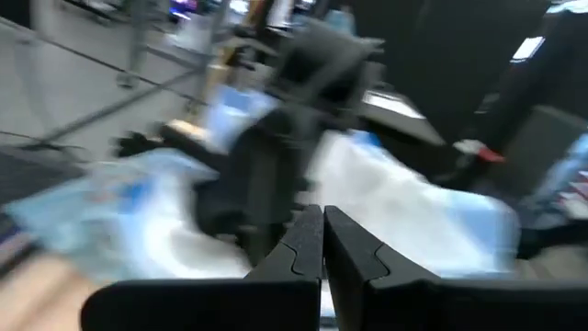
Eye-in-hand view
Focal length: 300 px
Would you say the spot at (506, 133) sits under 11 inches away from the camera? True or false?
false

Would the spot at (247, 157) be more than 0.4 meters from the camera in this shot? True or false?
false

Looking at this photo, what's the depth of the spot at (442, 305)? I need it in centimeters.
3.6 centimeters

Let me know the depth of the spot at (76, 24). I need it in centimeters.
309.6 centimeters

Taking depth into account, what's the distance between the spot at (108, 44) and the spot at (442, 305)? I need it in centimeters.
376.3 centimeters

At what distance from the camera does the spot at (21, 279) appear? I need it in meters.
0.402 meters

